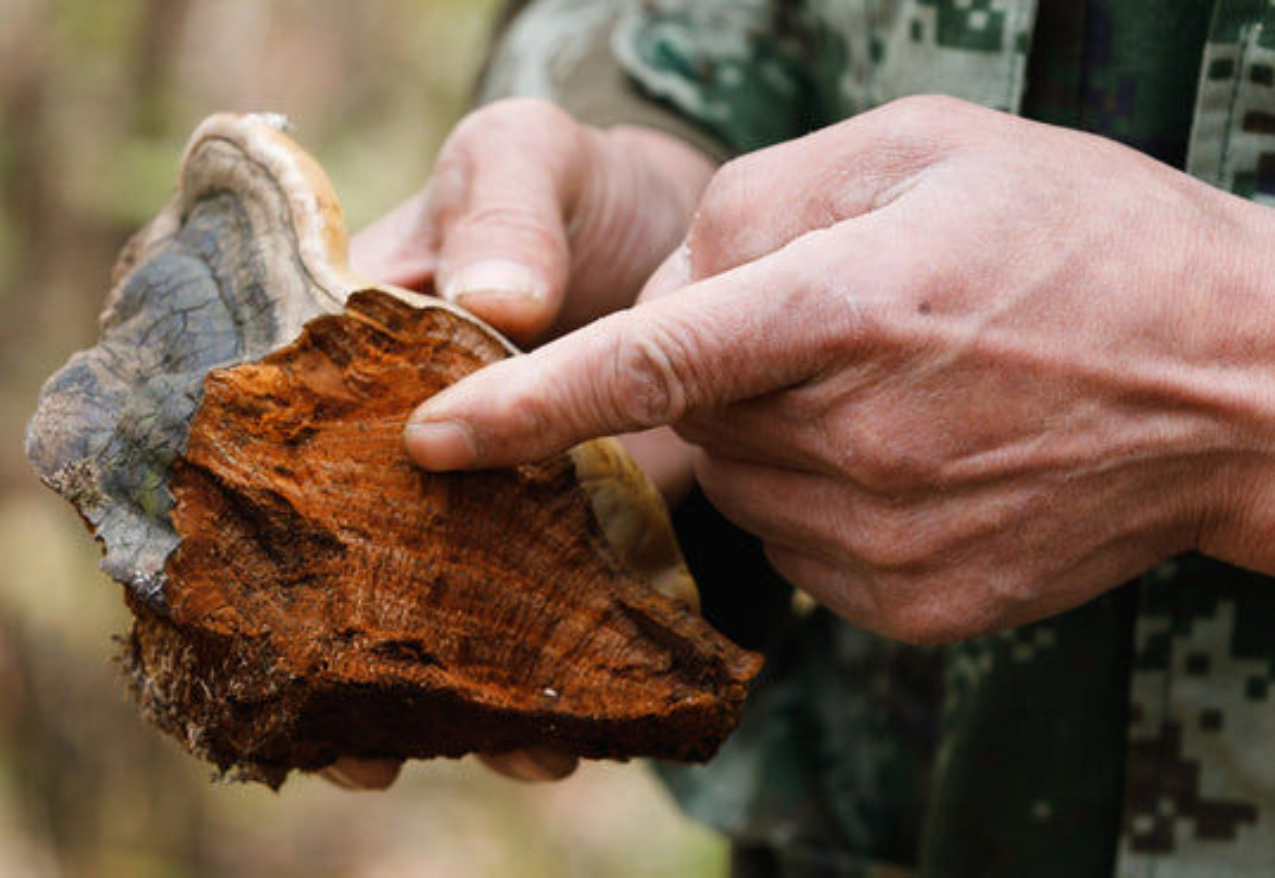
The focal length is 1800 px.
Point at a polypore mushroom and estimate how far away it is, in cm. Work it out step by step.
Location: (343, 513)
Opposite edges: (108, 300), (706, 755)
Apparent size = √((706 - 108)² + (755 - 300)²) = 751 px
Actual size ≈ 14.0 cm
Depth = focal length × actual size / apparent size = 1800 × 14.0 / 751 = 33.6 cm
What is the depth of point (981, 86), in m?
0.383
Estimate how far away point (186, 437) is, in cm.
32.4
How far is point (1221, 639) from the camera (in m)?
0.385
